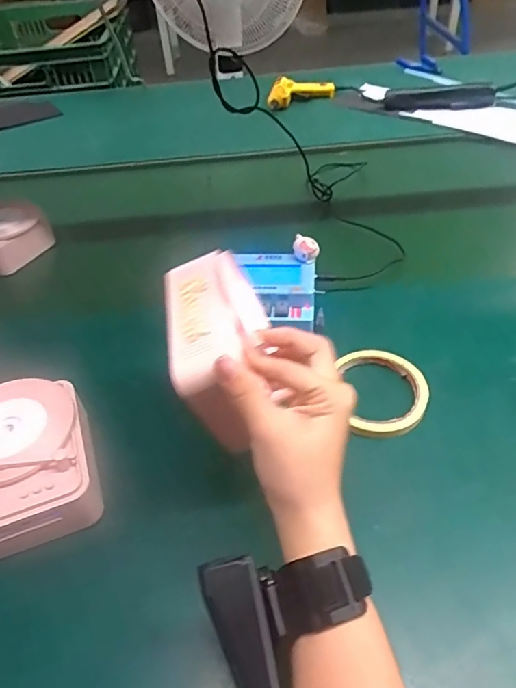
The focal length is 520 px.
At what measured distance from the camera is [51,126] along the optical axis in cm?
105.1

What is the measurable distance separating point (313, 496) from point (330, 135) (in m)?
0.794

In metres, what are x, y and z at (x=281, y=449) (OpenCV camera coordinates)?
(0.013, 0.060, 0.293)

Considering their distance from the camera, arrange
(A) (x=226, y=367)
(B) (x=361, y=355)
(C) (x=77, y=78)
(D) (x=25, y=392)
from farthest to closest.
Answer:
1. (C) (x=77, y=78)
2. (B) (x=361, y=355)
3. (D) (x=25, y=392)
4. (A) (x=226, y=367)

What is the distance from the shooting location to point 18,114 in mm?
1089

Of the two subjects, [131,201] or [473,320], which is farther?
[131,201]

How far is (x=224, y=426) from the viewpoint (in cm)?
36.4

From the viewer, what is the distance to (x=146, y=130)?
1.114 meters

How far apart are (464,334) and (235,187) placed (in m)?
0.549

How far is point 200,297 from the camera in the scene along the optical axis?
352 mm

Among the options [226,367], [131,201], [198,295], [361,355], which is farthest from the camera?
[131,201]

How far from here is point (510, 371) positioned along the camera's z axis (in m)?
0.477

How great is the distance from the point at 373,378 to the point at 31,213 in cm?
49.7

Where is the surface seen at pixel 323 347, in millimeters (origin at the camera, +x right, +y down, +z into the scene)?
(44, 2, 346)

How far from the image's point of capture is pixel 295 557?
0.928 ft

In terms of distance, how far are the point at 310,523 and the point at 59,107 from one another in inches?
43.78

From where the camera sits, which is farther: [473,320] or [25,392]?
[473,320]

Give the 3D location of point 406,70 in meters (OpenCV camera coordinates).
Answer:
(0.328, -0.605, 1.141)

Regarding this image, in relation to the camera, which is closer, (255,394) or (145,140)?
(255,394)

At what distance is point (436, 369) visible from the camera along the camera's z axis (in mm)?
482

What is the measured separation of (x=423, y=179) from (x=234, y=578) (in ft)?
2.421

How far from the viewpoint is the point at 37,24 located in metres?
1.827

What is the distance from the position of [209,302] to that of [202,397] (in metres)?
0.065
